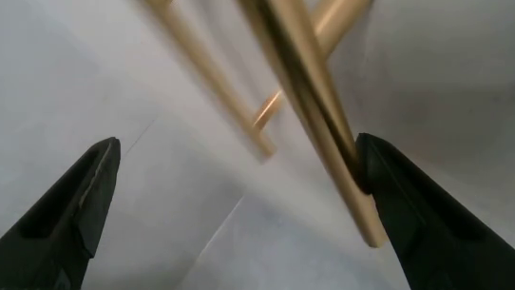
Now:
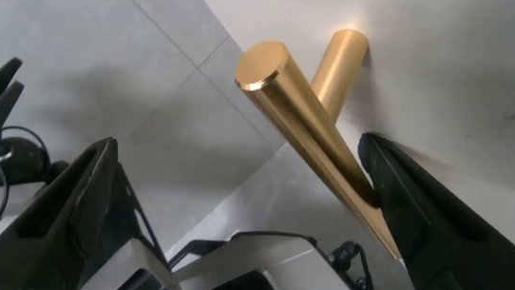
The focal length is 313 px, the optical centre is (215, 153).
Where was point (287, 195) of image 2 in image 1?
out of view
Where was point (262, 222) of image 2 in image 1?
out of view
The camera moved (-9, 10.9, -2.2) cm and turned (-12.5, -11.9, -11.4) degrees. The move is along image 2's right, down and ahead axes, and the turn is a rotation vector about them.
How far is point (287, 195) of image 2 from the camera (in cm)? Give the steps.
Match in image 1: out of view, so can't triangulate
Depth ≈ 86.8 cm
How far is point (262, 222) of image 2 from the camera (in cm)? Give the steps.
Match in image 1: out of view, so can't triangulate
Depth ≈ 88.2 cm
